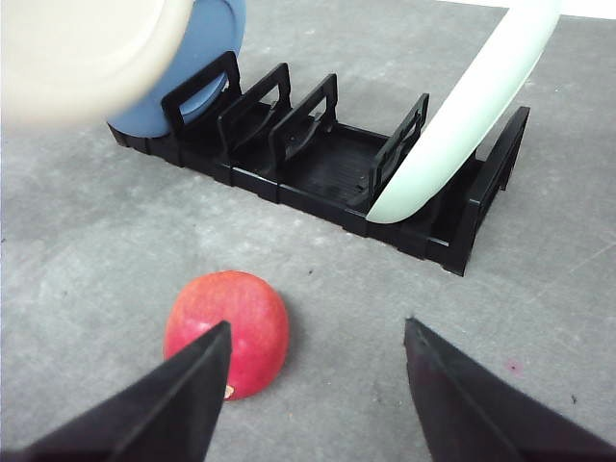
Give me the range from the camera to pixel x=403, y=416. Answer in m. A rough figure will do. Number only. 0.27
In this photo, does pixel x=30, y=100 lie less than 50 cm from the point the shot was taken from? yes
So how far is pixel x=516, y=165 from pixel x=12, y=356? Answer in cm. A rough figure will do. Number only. 45
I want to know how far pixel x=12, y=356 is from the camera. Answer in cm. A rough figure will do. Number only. 33
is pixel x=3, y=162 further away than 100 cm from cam no
